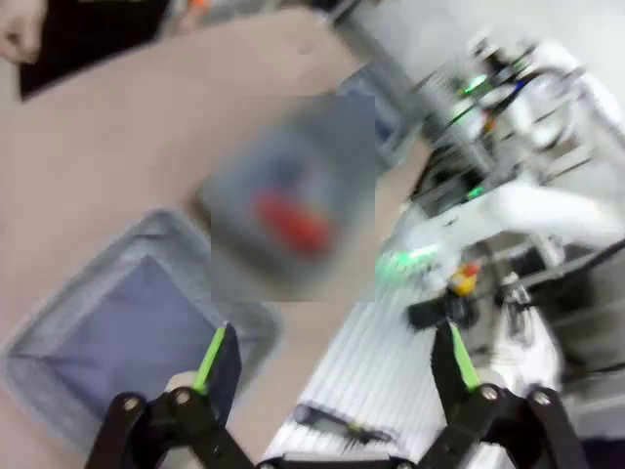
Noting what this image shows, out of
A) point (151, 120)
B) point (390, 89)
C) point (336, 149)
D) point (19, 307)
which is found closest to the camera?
point (19, 307)

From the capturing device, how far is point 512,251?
2006 millimetres

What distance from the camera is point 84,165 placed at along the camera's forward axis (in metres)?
0.406

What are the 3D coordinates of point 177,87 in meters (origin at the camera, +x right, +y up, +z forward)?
(-0.243, 0.266, 0.544)

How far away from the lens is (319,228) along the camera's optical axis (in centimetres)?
56.8

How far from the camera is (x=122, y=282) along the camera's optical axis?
0.392 meters

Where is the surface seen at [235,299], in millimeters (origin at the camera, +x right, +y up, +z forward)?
(-110, -80, 468)

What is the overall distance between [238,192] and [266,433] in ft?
1.190

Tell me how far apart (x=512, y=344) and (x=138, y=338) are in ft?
3.579

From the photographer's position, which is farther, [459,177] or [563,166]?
[563,166]

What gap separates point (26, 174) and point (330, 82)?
2.363ft

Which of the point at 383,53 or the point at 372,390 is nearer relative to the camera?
the point at 372,390

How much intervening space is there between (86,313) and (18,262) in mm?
111

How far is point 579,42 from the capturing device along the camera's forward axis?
216.6cm

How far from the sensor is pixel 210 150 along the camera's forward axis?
21.54 inches

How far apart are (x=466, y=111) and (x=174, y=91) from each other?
1743 millimetres

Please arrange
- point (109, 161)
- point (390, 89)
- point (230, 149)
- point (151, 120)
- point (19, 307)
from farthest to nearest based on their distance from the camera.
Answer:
point (390, 89), point (230, 149), point (151, 120), point (109, 161), point (19, 307)

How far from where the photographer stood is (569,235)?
0.671m

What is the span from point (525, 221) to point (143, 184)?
2.534ft

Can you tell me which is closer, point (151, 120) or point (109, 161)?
point (109, 161)

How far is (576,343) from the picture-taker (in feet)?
8.380

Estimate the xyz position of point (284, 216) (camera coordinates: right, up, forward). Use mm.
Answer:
(-49, 37, 535)

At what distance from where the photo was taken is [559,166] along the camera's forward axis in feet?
8.535
